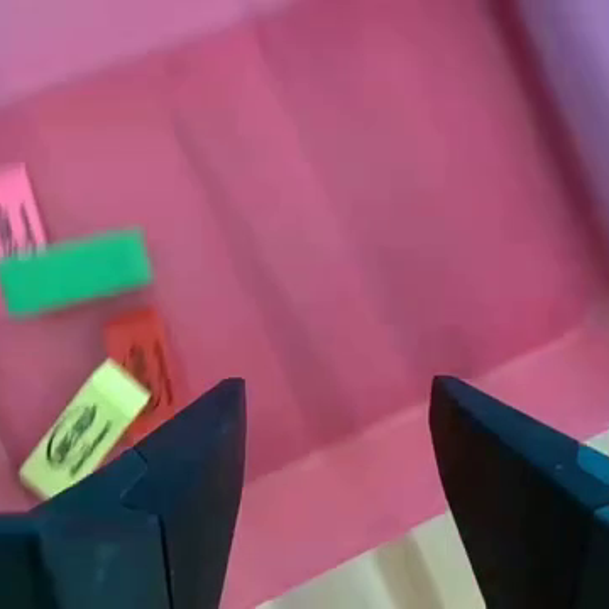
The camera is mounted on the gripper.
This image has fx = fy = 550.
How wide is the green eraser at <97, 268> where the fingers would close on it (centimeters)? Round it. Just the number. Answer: 2
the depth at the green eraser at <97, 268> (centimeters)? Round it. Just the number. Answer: 19
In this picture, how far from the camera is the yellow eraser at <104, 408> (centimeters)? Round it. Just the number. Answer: 19
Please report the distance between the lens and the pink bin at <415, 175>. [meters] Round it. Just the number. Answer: 0.22
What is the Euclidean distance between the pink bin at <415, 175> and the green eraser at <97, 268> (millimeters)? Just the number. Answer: 127
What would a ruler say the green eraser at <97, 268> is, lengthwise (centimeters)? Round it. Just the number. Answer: 5
